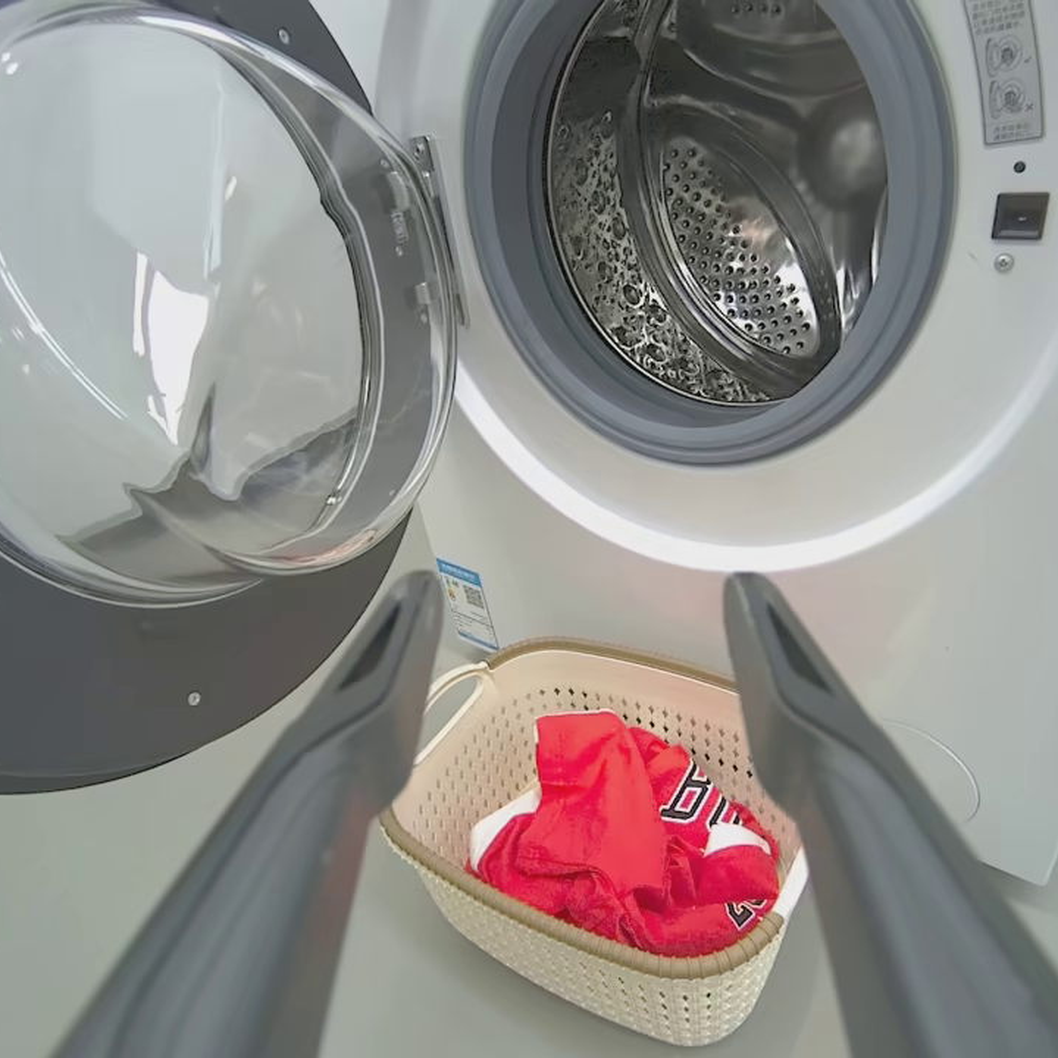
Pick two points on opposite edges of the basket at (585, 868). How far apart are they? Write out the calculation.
True size ≈ 23.2 cm
Edges: (539, 984), (668, 662)
Size in the image = √((668 − 539)² + (984 − 662)²) = 347 px
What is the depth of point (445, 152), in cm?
43.8
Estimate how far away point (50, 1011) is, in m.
0.513
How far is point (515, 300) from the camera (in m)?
0.466
